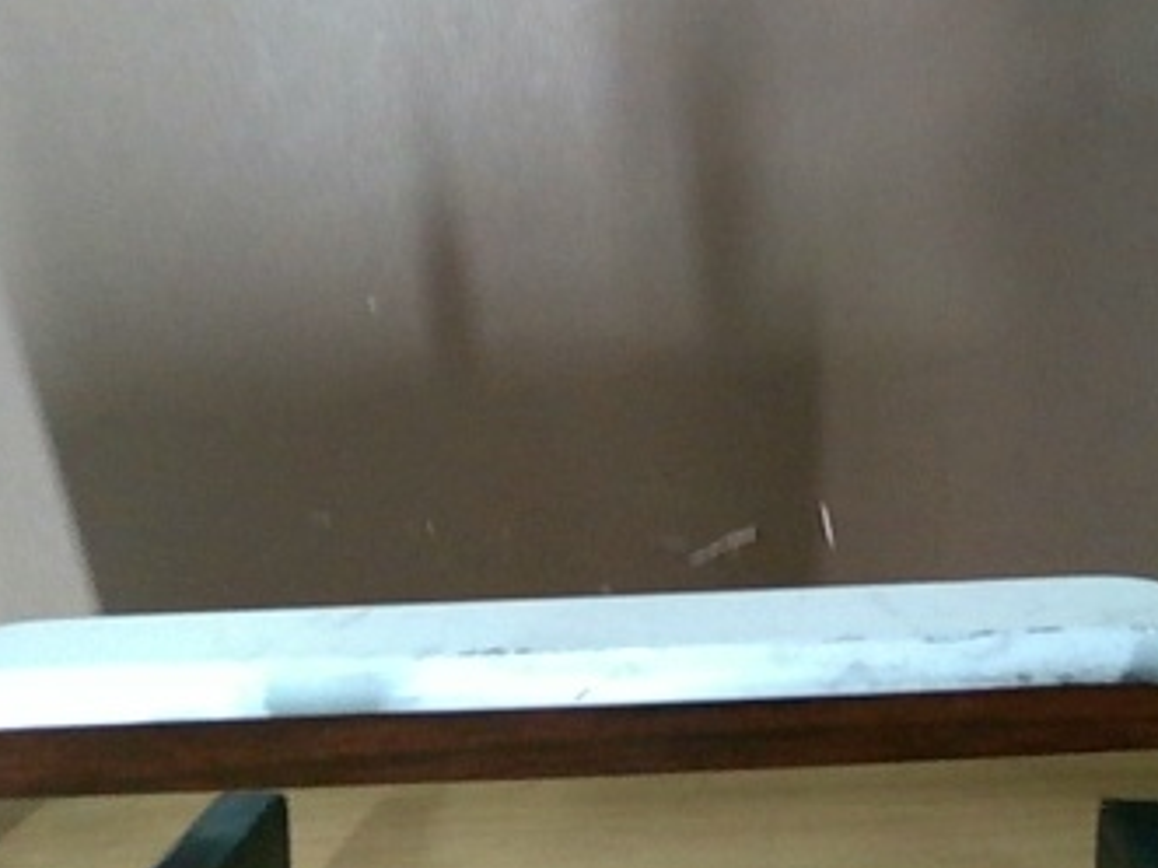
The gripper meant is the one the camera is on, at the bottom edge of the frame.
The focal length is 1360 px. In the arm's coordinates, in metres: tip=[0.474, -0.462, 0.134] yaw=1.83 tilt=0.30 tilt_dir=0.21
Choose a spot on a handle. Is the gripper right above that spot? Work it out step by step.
Handle: pixel (561, 659)
Where the gripper would land: (737, 355)
Gap right in the image ~ -0.014 m
Gap up in the image ~ 0.023 m (measured parallel to the ground, though from here the point appears below the landing spot)
Image right, in the arm's axes = (cos(yaw), sin(yaw)) = (cos(1.83), sin(1.83)) = (-0.256, 0.967)
Image up, in the arm's axes = (-sin(yaw), cos(yaw)) = (-0.967, -0.256)
Move = gap right * image right + gap up * image up = -0.014 * (-0.256, 0.967) + 0.023 * (-0.967, -0.256) = (-0.019, -0.019) m
New position = tip + move = (0.474, -0.462) + (-0.019, -0.019) = (0.455, -0.481) m
Distance to move = sqrt((-0.019)**2 + (-0.019)**2) = 0.027 m
Lined up (within 0.02 m)? 0.027 >= 0.02, so no
